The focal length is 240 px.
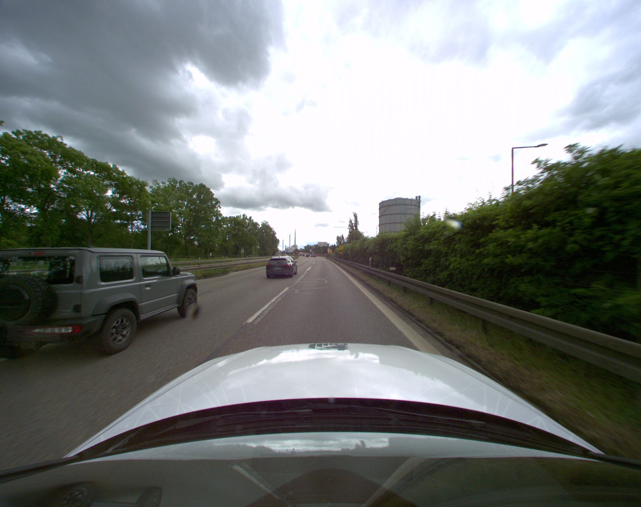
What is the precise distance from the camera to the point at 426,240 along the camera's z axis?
7750 mm

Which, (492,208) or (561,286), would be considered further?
(492,208)

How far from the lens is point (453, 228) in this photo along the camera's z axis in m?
5.60

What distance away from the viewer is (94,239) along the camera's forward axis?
3449cm

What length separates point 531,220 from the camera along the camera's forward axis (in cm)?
410

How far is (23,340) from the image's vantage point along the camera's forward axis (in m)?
2.60

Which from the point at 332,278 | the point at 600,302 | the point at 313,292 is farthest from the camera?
the point at 332,278

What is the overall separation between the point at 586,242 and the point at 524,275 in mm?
861

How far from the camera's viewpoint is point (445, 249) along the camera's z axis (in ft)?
20.3

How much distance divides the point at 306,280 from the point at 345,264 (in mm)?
15009

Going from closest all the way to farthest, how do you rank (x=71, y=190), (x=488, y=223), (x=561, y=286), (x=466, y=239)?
(x=561, y=286), (x=488, y=223), (x=466, y=239), (x=71, y=190)

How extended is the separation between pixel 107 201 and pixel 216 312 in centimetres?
3279

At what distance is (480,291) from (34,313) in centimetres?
716

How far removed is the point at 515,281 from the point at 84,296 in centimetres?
659

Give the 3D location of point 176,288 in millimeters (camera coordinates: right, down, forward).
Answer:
(-3378, 825, 5458)

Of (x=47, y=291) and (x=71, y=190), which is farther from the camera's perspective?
(x=71, y=190)

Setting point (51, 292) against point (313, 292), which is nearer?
point (51, 292)

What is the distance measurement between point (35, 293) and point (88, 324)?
784 millimetres

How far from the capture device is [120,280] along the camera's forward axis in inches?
163

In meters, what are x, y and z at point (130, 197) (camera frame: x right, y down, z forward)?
(-27.98, -7.71, 34.56)

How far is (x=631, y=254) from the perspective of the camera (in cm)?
260

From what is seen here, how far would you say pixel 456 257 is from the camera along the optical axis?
5.84m

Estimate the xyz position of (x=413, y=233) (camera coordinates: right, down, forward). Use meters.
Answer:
(3.25, -0.66, 8.77)
